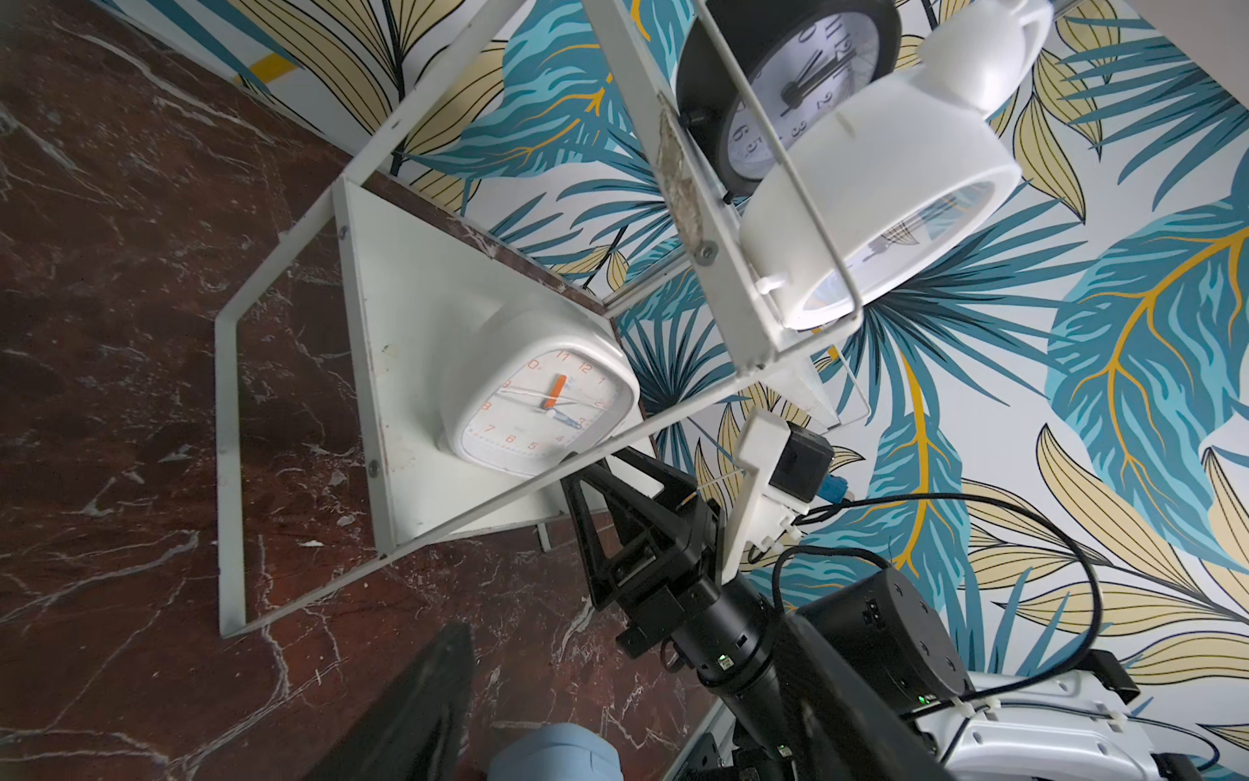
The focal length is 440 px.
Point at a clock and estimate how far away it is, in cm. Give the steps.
Pixel: (540, 386)
Opposite edges: (470, 462), (598, 324)
Size in the image = √((598 - 470)² + (462 - 324)²) = 188 px
Physical size ≈ 9.6 cm
Depth = focal length × physical size / size in the image = 440 × 9.6 / 188 = 22.5 cm
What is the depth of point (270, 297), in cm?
35.8
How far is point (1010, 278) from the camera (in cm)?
67.0
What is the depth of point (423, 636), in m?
0.346
